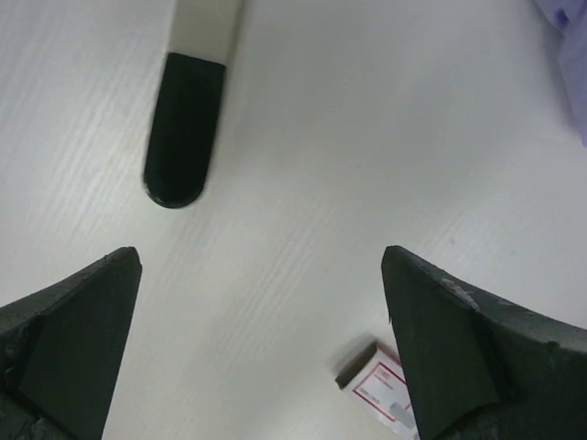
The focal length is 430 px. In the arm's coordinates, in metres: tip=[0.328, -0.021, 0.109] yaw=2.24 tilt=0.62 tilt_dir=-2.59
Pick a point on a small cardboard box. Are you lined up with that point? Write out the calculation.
Small cardboard box: pixel (372, 380)
Where the gripper would land if lowered straight down: (248, 189)
Offset right in the image ≈ 0.077 m
Offset up in the image ≈ -0.128 m
Image right, in the arm's axes = (cos(yaw), sin(yaw)) = (cos(2.24), sin(2.24)) = (-0.620, 0.784)
Image up, in the arm's axes = (-sin(yaw), cos(yaw)) = (-0.784, -0.620)
Move = offset right × image right + offset up × image up = 0.077 × (-0.620, 0.784) + (-0.128) × (-0.784, -0.620) = (0.053, 0.140) m
New position = tip + move = (0.328, -0.021) + (0.053, 0.140) = (0.381, 0.119) m
Distance to move = √(0.053² + 0.140²) = 0.150 m
Lined up (within 0.02 m)? 0.150 ≥ 0.02, so no
